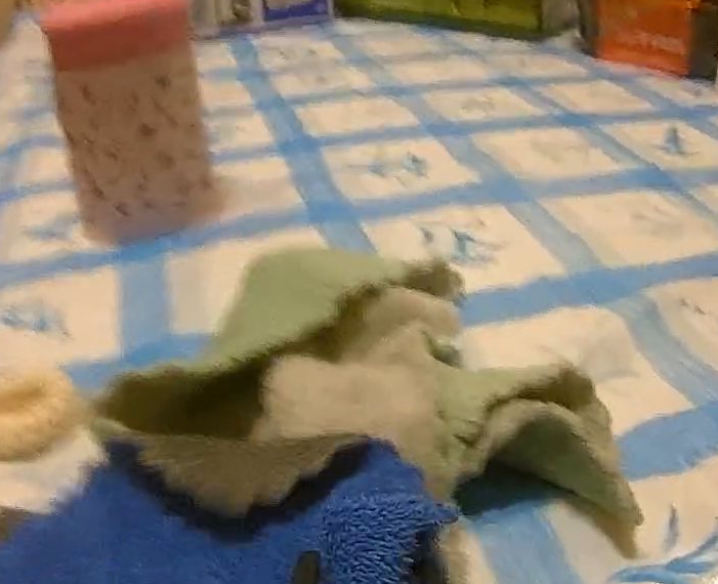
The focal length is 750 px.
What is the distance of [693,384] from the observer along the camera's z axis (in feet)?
0.99

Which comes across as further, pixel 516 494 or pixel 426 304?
pixel 426 304

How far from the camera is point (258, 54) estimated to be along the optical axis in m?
0.80

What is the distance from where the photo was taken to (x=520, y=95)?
65.0 centimetres

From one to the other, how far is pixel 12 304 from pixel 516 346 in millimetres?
258

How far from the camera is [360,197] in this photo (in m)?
0.47

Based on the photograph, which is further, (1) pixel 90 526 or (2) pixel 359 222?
(2) pixel 359 222

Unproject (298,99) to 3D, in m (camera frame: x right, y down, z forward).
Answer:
(-0.052, -0.167, 0.649)

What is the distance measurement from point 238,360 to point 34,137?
455 mm

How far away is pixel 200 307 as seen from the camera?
365mm

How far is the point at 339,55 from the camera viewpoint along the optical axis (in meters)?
0.78

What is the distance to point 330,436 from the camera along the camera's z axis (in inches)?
8.49

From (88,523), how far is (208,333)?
0.14 metres

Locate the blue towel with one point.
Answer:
(368, 583)

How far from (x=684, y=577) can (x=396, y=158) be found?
360 mm

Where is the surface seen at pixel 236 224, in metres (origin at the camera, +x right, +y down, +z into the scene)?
(-0.071, -0.039, 0.440)

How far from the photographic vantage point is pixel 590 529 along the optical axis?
9.36 inches

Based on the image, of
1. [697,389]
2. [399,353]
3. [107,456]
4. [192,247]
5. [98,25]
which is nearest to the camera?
[107,456]
